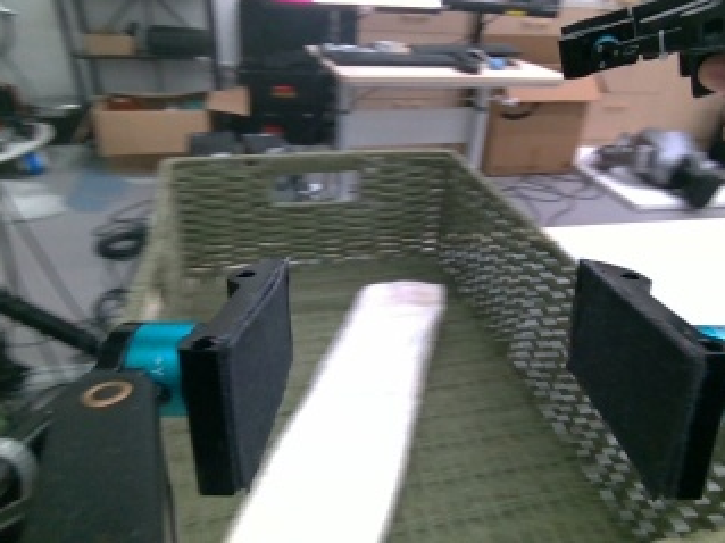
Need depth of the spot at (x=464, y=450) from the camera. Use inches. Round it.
Roughly 12 inches from the viewpoint.
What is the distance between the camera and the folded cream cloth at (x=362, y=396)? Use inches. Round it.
It's about 14 inches away.
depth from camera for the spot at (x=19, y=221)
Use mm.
1986 millimeters, roughly.
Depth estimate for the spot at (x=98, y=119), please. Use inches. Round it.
Its depth is about 90 inches.
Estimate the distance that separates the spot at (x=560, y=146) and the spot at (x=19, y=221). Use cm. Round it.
Close to 251 centimeters.
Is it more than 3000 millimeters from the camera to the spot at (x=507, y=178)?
Nope.
